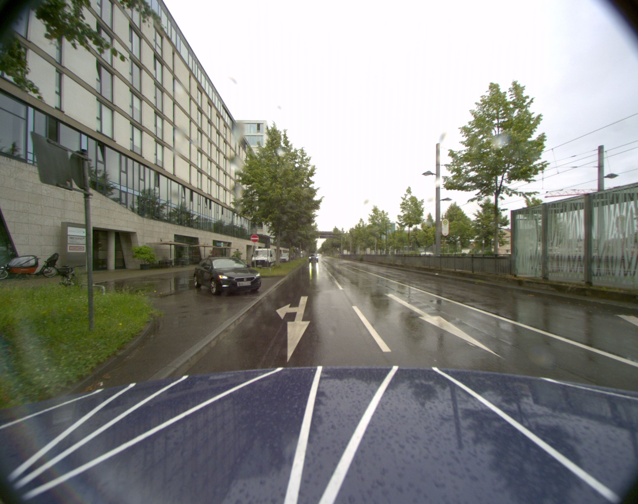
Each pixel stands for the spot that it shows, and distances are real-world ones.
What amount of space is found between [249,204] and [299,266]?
10.6 meters

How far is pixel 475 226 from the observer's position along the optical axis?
42.9 metres

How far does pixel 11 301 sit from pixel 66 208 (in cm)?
1338

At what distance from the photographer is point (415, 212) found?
18.5 metres

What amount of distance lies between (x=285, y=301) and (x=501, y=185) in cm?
1084

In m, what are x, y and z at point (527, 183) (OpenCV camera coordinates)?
(7.98, -2.74, 8.63)

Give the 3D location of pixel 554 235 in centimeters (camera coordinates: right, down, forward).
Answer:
(764, -63, 731)

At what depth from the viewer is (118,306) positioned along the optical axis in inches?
221

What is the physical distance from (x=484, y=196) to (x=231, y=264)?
12.2 m

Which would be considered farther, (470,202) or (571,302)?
(470,202)

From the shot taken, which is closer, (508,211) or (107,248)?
(508,211)

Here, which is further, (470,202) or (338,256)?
(338,256)

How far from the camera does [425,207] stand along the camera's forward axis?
1841 cm

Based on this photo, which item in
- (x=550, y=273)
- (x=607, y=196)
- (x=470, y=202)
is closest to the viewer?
(x=607, y=196)

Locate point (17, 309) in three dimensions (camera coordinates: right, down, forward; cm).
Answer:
(-745, 136, 552)

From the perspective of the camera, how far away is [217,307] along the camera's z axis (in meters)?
6.98

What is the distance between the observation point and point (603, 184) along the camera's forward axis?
15.4 meters

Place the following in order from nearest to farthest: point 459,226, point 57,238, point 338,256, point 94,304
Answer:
point 94,304, point 57,238, point 459,226, point 338,256

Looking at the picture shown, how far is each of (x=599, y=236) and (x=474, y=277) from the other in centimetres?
490

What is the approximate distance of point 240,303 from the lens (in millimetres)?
7595

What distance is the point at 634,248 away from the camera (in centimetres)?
556

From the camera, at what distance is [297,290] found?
10168 mm

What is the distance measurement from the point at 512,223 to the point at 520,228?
412mm
